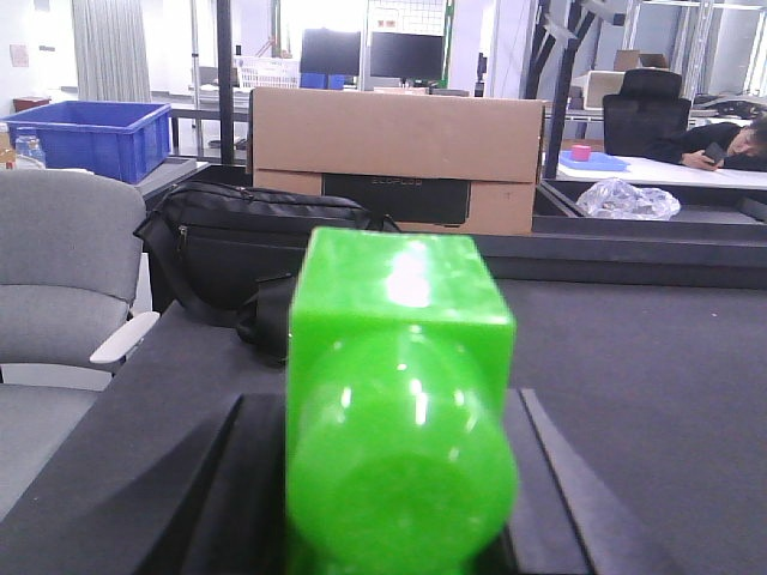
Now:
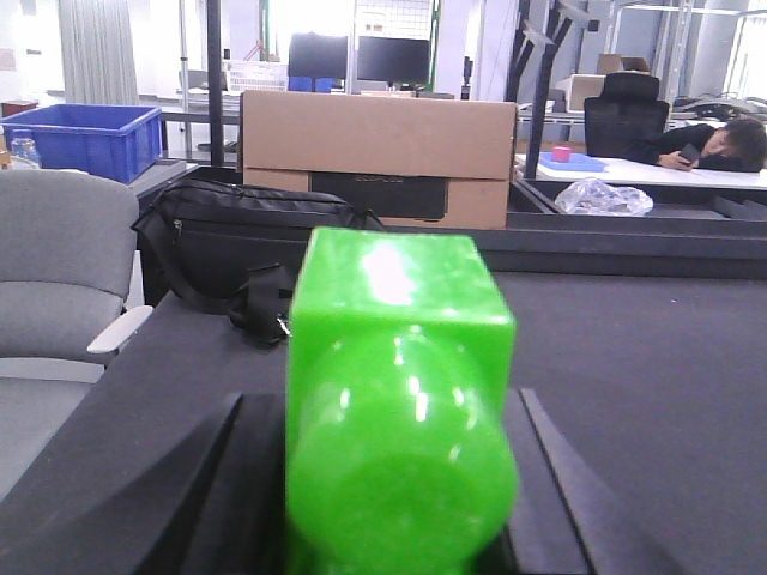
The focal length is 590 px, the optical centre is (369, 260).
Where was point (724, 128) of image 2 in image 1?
[750, 127]
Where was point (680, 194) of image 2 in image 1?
[707, 196]
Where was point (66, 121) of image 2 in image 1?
[74, 118]
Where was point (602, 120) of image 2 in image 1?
[621, 118]
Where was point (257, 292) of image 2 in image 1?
[266, 305]
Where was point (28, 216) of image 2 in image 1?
[31, 217]
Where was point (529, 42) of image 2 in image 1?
[550, 37]
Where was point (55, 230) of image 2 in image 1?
[59, 232]
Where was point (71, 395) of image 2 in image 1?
[77, 403]
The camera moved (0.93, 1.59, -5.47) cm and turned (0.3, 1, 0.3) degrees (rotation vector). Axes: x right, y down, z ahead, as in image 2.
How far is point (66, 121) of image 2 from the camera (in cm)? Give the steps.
Same point in image 1: (74, 118)
Lens distortion: small
With the camera's turn undone = (74, 118) rotated by (-0.3, -1, -0.3) degrees = (61, 122)
Parallax in x = 61 - 66 = -5 px, too small to triangulate
Depth by eye ≈ 180.1 cm
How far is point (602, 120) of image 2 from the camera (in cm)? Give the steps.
Same point in image 1: (621, 118)
Lens distortion: small
With the camera's turn undone = (621, 118) rotated by (-0.3, -1, -0.3) degrees = (608, 121)
Parallax in x = 608 - 602 = 6 px, too small to triangulate
Depth by eye ≈ 305.5 cm
